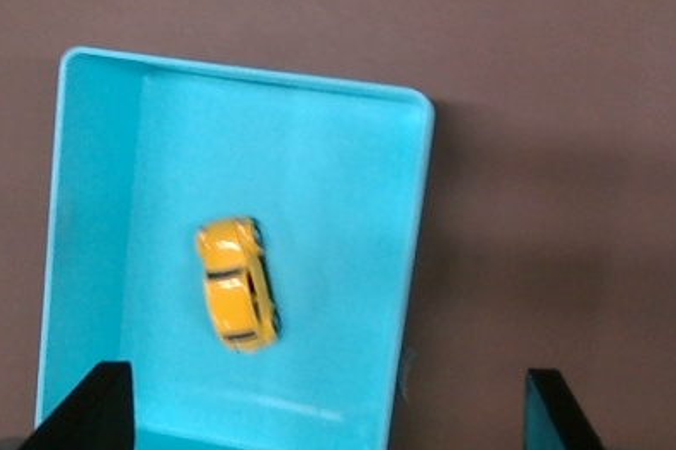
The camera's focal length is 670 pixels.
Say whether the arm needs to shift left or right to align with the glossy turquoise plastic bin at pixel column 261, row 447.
left

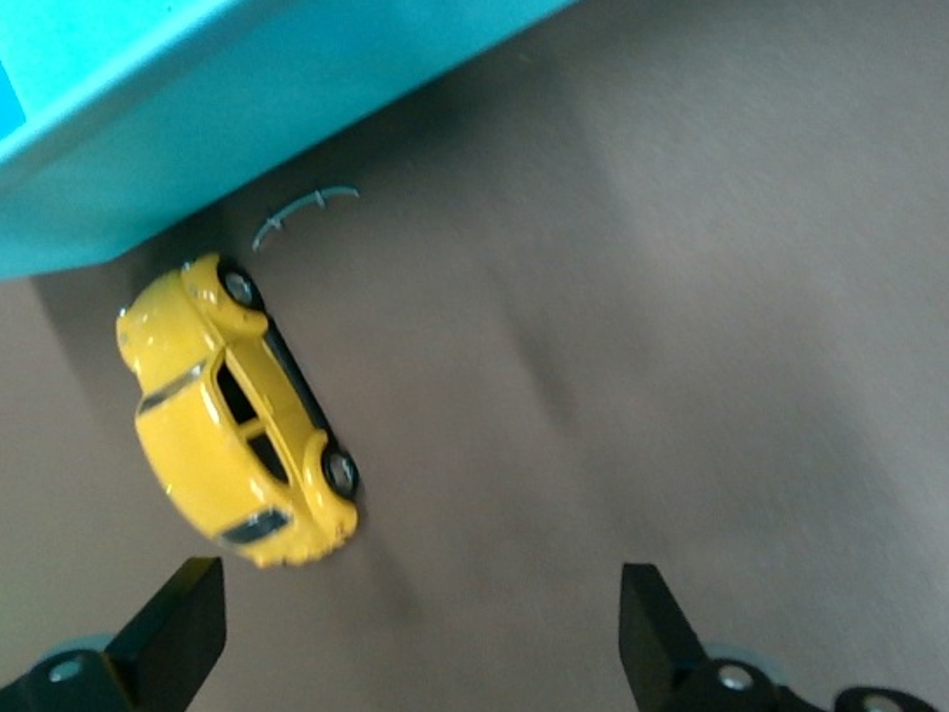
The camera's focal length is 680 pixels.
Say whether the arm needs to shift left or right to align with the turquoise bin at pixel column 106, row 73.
left

